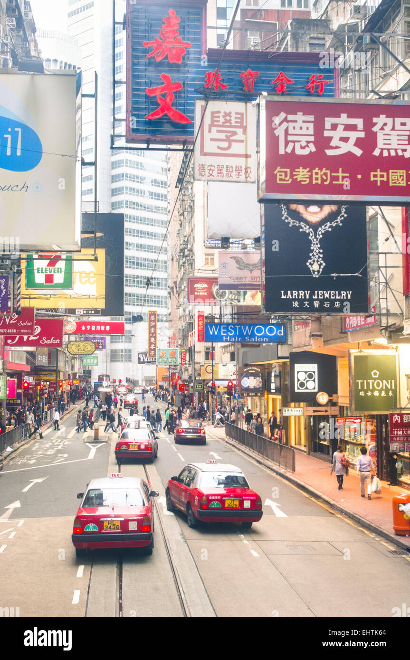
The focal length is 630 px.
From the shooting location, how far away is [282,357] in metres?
33.8

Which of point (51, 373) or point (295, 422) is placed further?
point (51, 373)

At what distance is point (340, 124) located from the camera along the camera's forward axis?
888 centimetres

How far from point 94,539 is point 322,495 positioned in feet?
33.0

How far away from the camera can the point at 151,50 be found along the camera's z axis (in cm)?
1816

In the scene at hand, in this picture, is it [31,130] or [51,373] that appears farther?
[51,373]

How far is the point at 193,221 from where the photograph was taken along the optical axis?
6662 cm

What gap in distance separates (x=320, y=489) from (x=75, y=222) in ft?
39.2

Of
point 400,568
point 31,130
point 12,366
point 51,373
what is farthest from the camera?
point 51,373

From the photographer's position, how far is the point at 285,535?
14359mm

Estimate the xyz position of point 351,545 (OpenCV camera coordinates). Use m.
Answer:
(3.19, 4.68, 13.68)

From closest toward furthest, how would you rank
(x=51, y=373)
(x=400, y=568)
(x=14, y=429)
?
1. (x=400, y=568)
2. (x=14, y=429)
3. (x=51, y=373)

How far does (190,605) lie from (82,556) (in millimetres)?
3800

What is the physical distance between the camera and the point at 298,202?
8.70 m

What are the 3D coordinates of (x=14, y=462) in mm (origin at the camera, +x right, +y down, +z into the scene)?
(-8460, 5876, 27984)

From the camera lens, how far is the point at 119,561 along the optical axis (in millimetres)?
11734

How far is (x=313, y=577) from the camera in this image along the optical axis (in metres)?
10.8

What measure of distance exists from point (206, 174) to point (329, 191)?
423cm

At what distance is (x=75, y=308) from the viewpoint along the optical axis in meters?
27.5

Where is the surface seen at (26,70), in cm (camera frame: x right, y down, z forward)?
(-448, -652, 1584)

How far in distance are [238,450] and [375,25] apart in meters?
21.7

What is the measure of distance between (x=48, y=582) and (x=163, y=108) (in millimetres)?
12943

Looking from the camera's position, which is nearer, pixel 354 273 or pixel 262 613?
pixel 262 613
